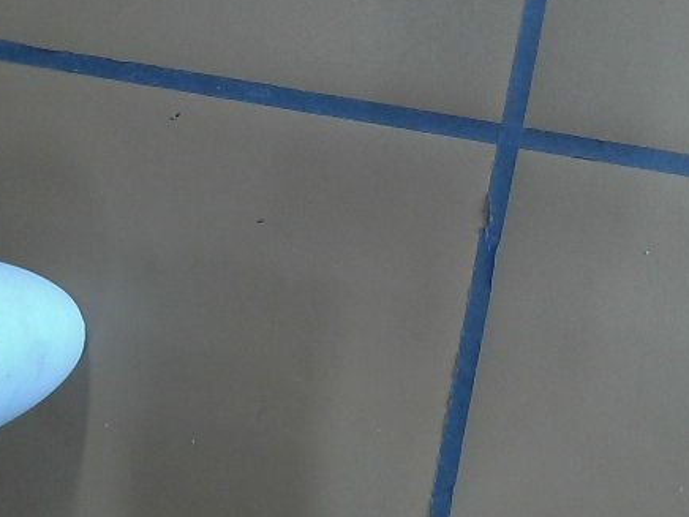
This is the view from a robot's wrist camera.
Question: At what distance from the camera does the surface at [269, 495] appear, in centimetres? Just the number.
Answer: 35.1

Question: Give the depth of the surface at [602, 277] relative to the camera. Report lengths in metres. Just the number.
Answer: 0.342

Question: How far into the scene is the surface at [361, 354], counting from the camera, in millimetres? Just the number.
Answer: 349

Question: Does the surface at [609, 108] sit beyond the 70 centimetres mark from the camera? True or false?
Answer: False

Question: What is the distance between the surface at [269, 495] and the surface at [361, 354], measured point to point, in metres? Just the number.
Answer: 0.082

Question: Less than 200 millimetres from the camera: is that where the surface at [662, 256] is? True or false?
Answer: False

